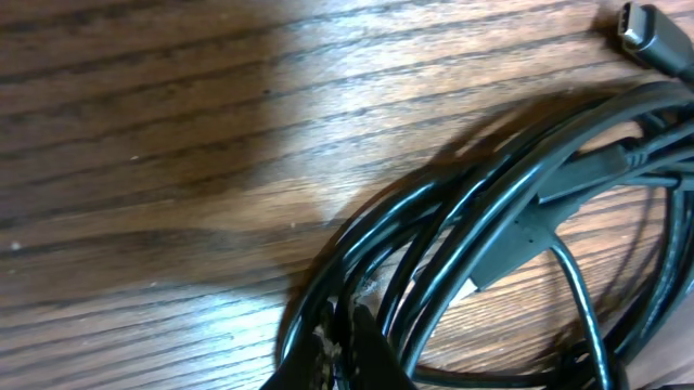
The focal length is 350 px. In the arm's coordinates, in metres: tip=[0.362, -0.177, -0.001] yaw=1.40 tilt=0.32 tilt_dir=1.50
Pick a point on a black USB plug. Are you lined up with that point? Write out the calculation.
Black USB plug: at (656, 41)
Where the gripper would land: (335, 300)
Offset right in the picture: about 0.084 m
Offset up in the picture: about 0.070 m
Picture right, in the arm's axes = (cos(yaw), sin(yaw)) = (cos(1.40), sin(1.40)) = (0.170, 0.985)
Picture up, in the arm's axes = (-sin(yaw), cos(yaw)) = (-0.985, 0.170)
Move = offset right * picture right + offset up * picture up = 0.084 * (0.170, 0.985) + 0.070 * (-0.985, 0.170) = (-0.055, 0.095) m
Goal = tip + move = (0.362, -0.177) + (-0.055, 0.095) = (0.307, -0.082) m
Distance to move = sqrt((-0.055)^2 + 0.095^2) = 0.110 m
Lined up (within 0.02 m)? 0.110 >= 0.02, so no
